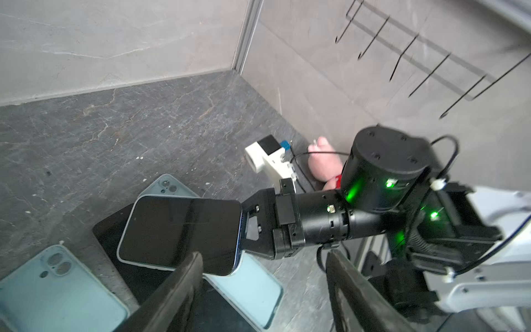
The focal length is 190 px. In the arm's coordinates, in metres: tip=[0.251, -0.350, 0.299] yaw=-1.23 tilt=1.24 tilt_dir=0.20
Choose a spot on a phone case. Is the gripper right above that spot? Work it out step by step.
Phone case: pixel (54, 298)
Where the gripper would land: (196, 319)
Error right in the image ≈ -0.185 m
Error up in the image ≈ 0.018 m
Image right, in the arm's axes = (cos(yaw), sin(yaw)) = (cos(-1.23), sin(-1.23)) = (0.334, -0.942)
Image up, in the arm's axes = (-sin(yaw), cos(yaw)) = (0.942, 0.334)
Move = error right * image right + error up * image up = -0.185 * (0.334, -0.942) + 0.018 * (0.942, 0.334) = (-0.045, 0.180) m
Goal = tip + move = (0.251, -0.350) + (-0.045, 0.180) = (0.206, -0.170) m
Length of the move = sqrt((-0.045)^2 + 0.180^2) = 0.186 m
Lined up (within 0.02 m)? 0.186 >= 0.02, so no
